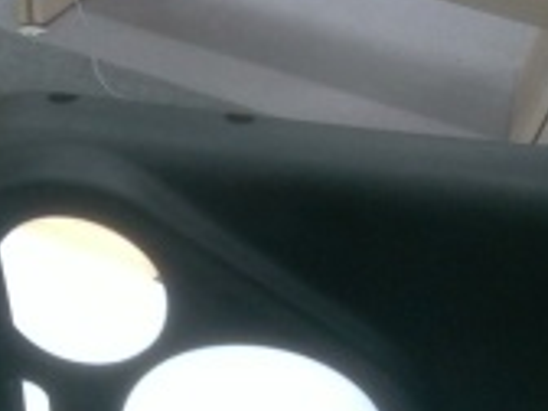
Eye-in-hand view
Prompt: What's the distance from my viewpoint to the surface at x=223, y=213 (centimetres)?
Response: 7.1 centimetres.

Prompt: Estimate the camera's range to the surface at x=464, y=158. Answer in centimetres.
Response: 7.3 centimetres.

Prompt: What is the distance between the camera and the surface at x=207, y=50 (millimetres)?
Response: 1785 millimetres.

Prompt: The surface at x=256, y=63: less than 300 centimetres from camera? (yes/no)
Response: Yes.

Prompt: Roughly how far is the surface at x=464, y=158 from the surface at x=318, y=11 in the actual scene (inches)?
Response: 82.2 inches.

